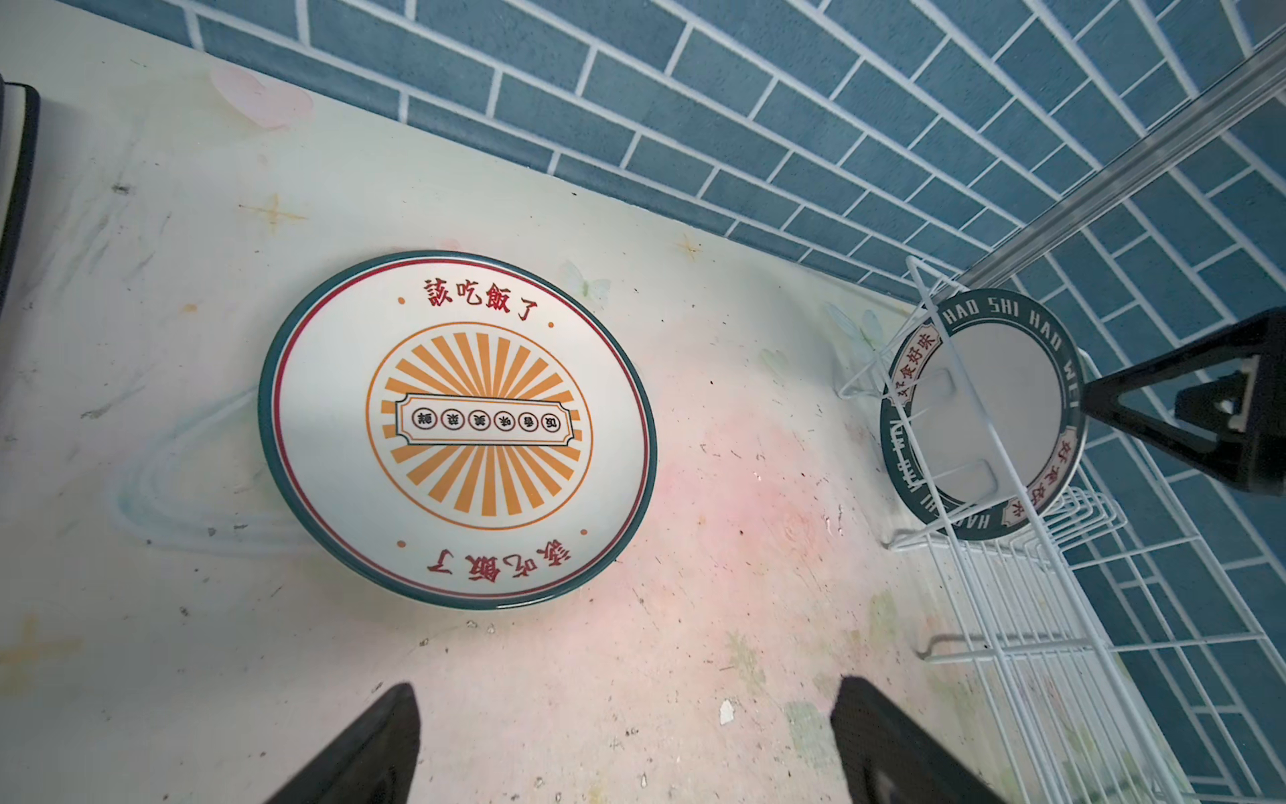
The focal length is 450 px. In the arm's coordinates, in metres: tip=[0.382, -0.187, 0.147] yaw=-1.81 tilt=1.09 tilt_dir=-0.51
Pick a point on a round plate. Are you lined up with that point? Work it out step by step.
Round plate: pixel (457, 428)
Spot straight below the gripper: (473, 725)
Gap right in the image ≈ -0.032 m
Gap up in the image ≈ 0.134 m
Image right, in the arm's axes = (cos(yaw), sin(yaw)) = (cos(-1.81), sin(-1.81)) = (-0.237, -0.972)
Image up, in the arm's axes = (-sin(yaw), cos(yaw)) = (0.972, -0.237)
Move = gap right × image right + gap up × image up = -0.032 × (-0.237, -0.972) + 0.134 × (0.972, -0.237) = (0.138, -0.001) m
New position = tip + move = (0.382, -0.187) + (0.138, -0.001) = (0.520, -0.188) m
Distance to move = √(0.138² + (-0.001)²) = 0.138 m
Lined up (within 0.02 m)? 0.138 ≥ 0.02, so no
